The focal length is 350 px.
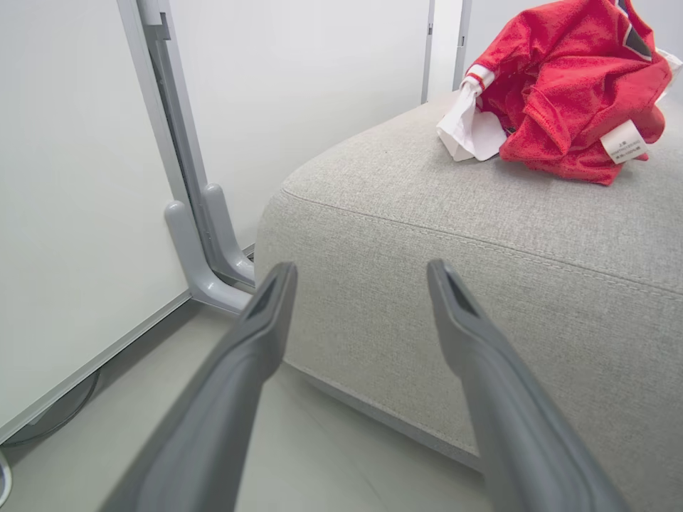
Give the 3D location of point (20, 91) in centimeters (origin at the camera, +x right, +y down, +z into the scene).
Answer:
(-34.6, -17.8, 37.9)

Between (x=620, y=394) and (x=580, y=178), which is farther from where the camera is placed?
(x=580, y=178)

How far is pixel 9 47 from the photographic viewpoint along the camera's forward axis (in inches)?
14.12

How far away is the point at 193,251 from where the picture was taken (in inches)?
25.03

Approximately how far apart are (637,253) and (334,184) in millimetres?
262

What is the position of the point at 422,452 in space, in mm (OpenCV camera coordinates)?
(109, 261, 458)

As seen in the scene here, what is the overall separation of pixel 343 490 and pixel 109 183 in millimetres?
504

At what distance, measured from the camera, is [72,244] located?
1.536 feet

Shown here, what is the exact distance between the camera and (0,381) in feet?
1.422

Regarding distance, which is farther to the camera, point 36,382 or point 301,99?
point 301,99

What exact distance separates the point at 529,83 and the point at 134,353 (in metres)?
0.715

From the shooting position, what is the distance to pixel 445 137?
0.318 m

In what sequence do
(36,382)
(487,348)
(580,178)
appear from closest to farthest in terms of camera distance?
1. (487,348)
2. (580,178)
3. (36,382)

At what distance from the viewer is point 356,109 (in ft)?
3.238

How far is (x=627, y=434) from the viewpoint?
0.232 m

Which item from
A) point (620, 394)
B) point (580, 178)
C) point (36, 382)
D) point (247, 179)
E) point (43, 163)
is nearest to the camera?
point (620, 394)

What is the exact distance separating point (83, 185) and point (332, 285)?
364 millimetres

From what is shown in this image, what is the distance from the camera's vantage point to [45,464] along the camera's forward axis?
1.576ft

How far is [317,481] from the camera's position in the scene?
44.3cm

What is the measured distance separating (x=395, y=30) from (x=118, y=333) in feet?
3.562

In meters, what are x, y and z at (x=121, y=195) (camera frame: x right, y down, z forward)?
(-0.308, -0.086, 0.506)

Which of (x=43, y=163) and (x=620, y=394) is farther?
(x=43, y=163)

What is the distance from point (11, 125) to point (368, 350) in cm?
45.1
